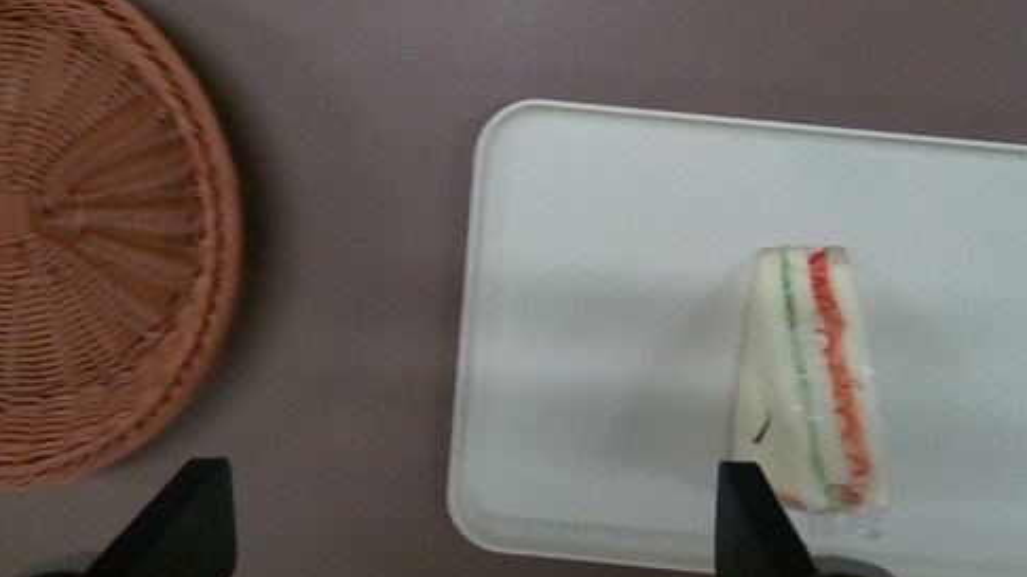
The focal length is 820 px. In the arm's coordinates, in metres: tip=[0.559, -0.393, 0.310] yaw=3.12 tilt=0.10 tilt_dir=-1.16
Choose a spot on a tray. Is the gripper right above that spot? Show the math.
Tray: pixel (601, 326)
Going straight down, the gripper lands at: (540, 256)
Gap right in the picture ~ 0.034 m
Gap up in the picture ~ -0.042 m
Picture right, in the arm's axes = (cos(yaw), sin(yaw)) = (cos(3.12), sin(3.12)) = (-1.000, 0.022)
Picture up, in the arm's axes = (-sin(yaw), cos(yaw)) = (-0.022, -1.000)
Move = gap right * picture right + gap up * picture up = 0.034 * (-1.000, 0.022) + (-0.042) * (-0.022, -1.000) = (-0.033, 0.043) m
Goal = tip + move = (0.559, -0.393) + (-0.033, 0.043) = (0.526, -0.350) m
Length of the move = sqrt((-0.033)**2 + 0.043**2) = 0.054 m
Lined up (within 0.02 m)? 0.054 >= 0.02, so no
